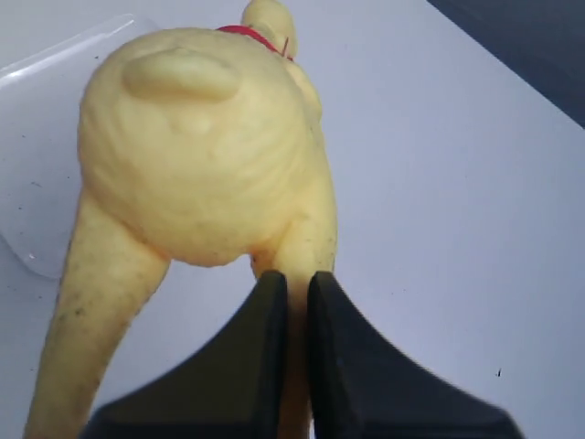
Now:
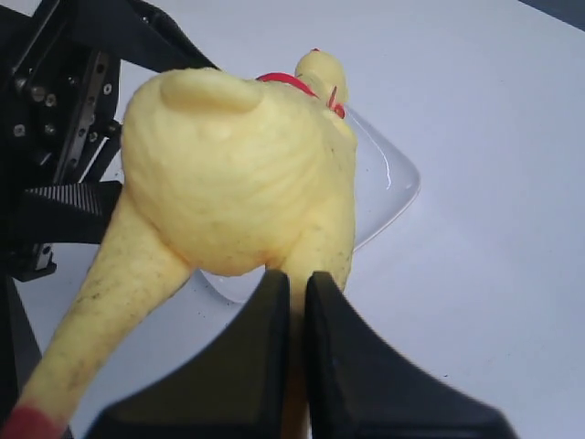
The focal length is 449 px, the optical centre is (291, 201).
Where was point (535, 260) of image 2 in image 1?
[350, 227]
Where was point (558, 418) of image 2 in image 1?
hidden
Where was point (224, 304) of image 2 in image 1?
[38, 276]
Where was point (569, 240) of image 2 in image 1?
[381, 209]
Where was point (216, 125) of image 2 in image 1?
moved
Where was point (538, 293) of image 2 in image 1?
[349, 257]
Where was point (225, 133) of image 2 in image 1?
moved
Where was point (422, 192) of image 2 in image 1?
hidden
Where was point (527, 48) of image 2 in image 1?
[372, 13]
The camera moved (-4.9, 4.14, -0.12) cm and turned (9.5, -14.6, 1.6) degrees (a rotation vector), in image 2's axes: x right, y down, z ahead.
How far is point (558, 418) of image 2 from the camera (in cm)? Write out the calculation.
In image 1: hidden, so can't triangulate
Depth by eye ≈ 34.4 cm
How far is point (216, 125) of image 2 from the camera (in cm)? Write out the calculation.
In image 1: it moved, so can't triangulate
Depth by eye ≈ 11.7 cm
